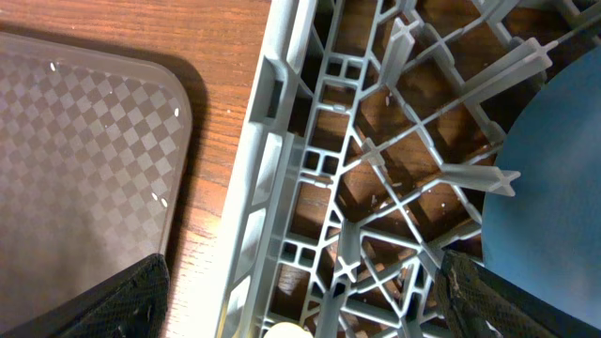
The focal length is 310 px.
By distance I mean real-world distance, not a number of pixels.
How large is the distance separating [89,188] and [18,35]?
6.22 inches

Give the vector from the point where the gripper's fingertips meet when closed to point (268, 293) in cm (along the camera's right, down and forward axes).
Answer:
(-2.0, 5.4, 11.9)

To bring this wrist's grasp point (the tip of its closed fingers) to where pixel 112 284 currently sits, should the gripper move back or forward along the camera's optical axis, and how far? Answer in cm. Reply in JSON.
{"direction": "back", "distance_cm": 2.1}

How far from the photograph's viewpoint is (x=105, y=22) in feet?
0.85

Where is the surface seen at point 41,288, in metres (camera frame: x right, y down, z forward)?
(-0.234, 0.111, 0.276)

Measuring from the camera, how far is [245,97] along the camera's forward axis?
0.24m

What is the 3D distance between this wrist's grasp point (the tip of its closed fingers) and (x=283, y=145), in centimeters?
8.8

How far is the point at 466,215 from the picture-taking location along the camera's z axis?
0.21 m

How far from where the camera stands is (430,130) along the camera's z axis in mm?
213

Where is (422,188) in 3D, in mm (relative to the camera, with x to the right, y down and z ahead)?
(81, 13, 198)

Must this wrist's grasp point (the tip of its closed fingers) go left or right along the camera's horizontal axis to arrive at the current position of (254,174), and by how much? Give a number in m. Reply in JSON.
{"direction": "left", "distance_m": 0.019}

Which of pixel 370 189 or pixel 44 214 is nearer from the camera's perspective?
pixel 370 189

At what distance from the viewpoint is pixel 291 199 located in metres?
0.21

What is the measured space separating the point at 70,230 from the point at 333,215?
0.772 feet

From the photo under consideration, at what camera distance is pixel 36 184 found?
27.5 cm

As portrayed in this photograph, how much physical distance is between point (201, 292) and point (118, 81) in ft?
0.62

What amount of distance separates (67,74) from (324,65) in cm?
23.0

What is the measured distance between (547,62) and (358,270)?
0.523 ft

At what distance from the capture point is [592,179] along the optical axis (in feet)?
0.38

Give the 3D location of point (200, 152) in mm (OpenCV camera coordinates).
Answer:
(-78, -12, 247)

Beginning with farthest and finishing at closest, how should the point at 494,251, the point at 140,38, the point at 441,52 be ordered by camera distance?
1. the point at 140,38
2. the point at 441,52
3. the point at 494,251

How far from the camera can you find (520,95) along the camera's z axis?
19.8 cm

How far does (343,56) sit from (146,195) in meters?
0.19

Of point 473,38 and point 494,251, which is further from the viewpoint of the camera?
point 473,38

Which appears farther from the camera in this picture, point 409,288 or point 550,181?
point 409,288

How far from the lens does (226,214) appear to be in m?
0.14

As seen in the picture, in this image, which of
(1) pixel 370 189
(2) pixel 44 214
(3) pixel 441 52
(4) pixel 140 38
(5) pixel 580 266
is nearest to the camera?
(5) pixel 580 266
